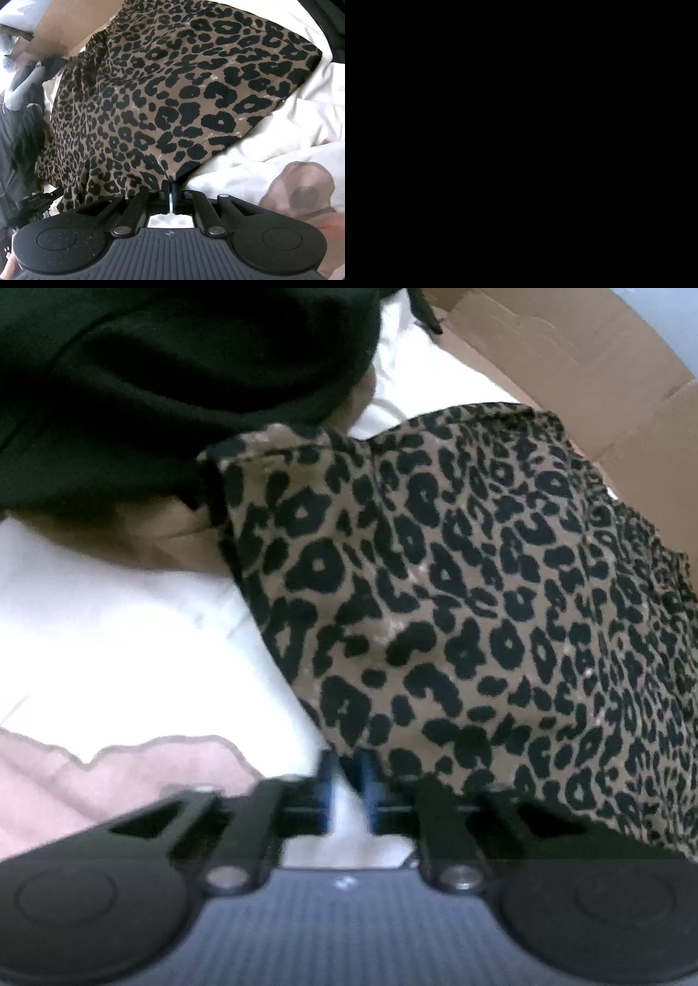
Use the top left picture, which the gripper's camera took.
[request] Tell me how far into the scene the brownish printed blotch located at (302,189) sits, measured from the camera.
[reply] Approximately 3.8 in.
[request] Identify whichever of the spot at pixel (299,87) and the spot at pixel (157,10) lies farther from the camera.
[reply] The spot at pixel (157,10) is further away.
[request] What's the camera's distance to the spot at pixel (171,49)?
[reply] 7.4 in, roughly.
[request] Need depth of the spot at pixel (187,151) from the camera.
[reply] Looks like 6.5 in.
[request] What's the range from the camera to the spot at pixel (262,33)?
[reply] Somewhere near 4.7 in.
[request] The spot at pixel (188,82) is how far from the camera?
[reply] Depth: 6.5 in.
